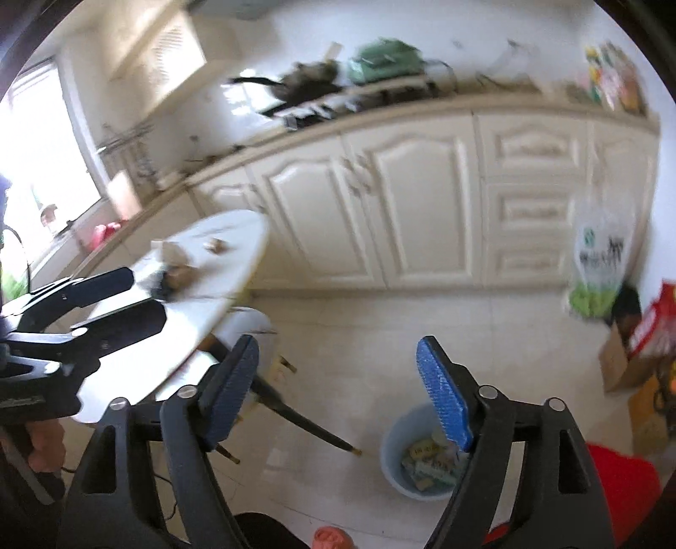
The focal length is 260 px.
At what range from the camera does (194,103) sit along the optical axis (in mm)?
1309

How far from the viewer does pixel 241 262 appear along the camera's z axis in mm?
349

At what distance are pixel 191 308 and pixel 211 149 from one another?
66.23 inches

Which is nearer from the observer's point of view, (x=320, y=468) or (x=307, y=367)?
(x=320, y=468)

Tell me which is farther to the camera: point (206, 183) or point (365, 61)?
point (206, 183)

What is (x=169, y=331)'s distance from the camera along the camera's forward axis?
0.916 ft

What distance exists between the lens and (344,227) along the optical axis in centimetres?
98.2

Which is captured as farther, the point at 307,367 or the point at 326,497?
the point at 307,367

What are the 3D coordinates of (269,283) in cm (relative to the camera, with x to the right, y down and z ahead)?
(-35.1, 5.9, 136.1)

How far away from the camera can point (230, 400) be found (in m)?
0.081

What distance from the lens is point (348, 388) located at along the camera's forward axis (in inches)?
35.23

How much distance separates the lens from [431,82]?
73.0cm

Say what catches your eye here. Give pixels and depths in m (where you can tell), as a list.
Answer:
- bin (392, 465)
- dark table leg (304, 422): 0.531 m

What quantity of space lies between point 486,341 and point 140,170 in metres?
2.090

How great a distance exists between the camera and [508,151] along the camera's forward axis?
1.928 feet

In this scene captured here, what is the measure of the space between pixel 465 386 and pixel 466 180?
0.794 metres

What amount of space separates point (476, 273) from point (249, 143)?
141.6 centimetres

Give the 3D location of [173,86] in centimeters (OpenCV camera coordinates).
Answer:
(-89.9, -102.6, 95.7)
